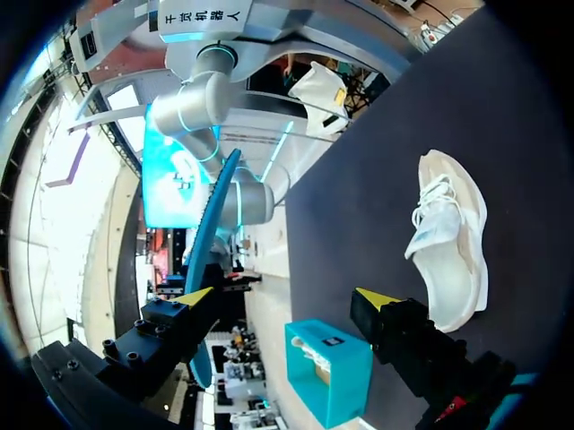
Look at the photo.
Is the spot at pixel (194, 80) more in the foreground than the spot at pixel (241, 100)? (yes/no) yes
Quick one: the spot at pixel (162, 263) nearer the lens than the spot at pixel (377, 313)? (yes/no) no
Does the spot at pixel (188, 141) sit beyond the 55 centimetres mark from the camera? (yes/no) no
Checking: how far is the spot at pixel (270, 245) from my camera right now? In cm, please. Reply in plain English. It's about 456.0 centimetres away.
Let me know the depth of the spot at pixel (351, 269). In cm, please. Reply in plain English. It's roughly 52.7 centimetres from the lens.
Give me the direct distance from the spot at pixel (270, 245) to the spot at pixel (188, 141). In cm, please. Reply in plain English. It comes to 423.7 centimetres.
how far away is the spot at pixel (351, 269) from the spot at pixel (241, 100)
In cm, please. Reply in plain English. Just about 185.4 centimetres.
